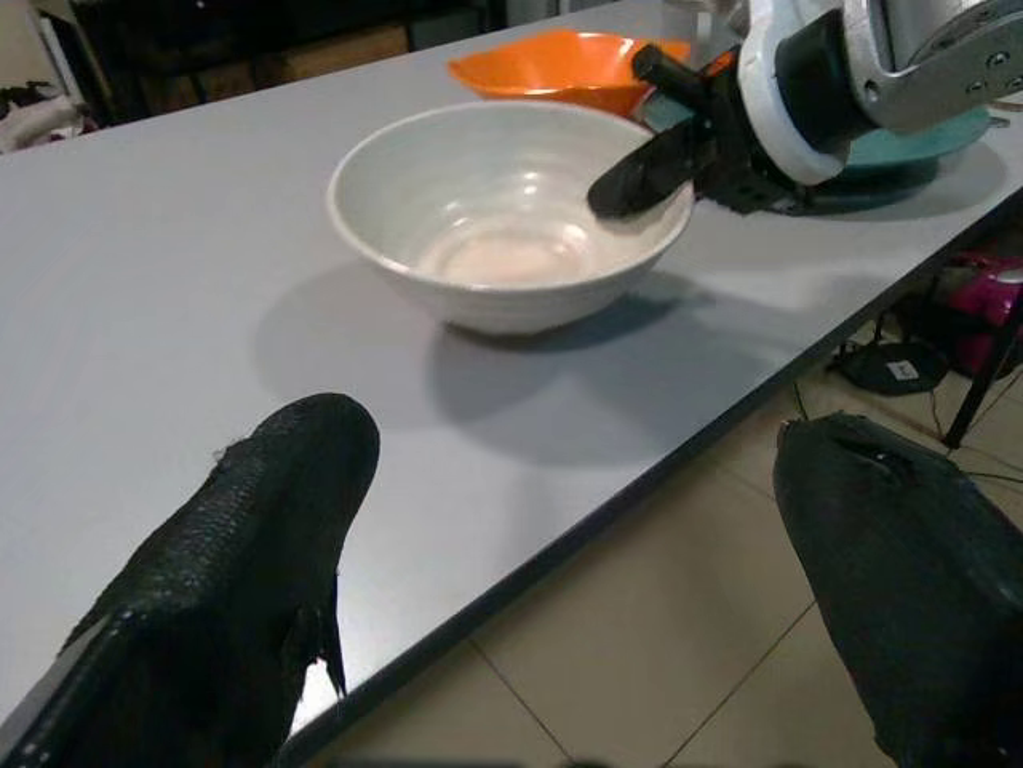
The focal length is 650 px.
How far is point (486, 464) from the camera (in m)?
0.264
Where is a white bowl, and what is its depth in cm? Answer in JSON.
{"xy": [459, 199], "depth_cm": 35.7}
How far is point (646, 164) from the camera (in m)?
0.282
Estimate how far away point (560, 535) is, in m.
0.239
